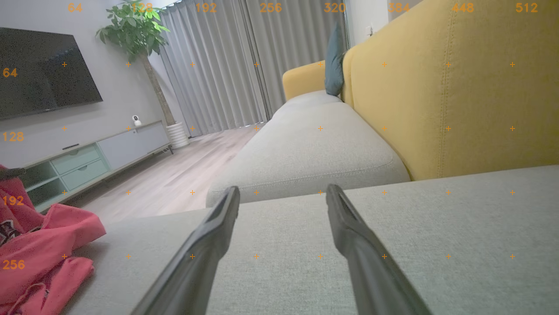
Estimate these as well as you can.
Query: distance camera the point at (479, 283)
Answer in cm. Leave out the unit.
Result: 16.4
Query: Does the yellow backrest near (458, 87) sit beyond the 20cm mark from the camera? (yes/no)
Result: yes
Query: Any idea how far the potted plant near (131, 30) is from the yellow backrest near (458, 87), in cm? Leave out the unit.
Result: 370.9
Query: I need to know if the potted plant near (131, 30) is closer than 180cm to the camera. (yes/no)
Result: no
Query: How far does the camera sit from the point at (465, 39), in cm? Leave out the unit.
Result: 33.7
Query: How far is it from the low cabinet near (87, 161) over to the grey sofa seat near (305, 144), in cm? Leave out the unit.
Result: 228.4
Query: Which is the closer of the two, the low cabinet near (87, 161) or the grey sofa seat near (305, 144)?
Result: grey sofa seat
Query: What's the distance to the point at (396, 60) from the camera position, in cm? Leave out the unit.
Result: 53.4
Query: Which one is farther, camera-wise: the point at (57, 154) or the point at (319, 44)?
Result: point at (319, 44)
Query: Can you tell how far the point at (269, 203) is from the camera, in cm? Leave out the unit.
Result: 38.0
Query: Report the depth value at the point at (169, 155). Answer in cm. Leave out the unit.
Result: 316.8
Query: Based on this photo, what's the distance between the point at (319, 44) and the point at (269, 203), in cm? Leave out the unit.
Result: 353.0
